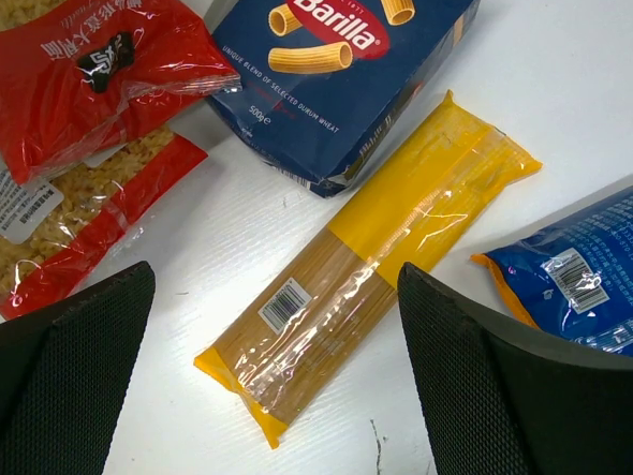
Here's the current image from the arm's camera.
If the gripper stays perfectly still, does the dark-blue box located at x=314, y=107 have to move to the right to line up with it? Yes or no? no
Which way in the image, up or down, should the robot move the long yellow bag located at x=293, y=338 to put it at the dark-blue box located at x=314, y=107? up
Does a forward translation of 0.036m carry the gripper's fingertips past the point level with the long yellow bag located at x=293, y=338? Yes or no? no
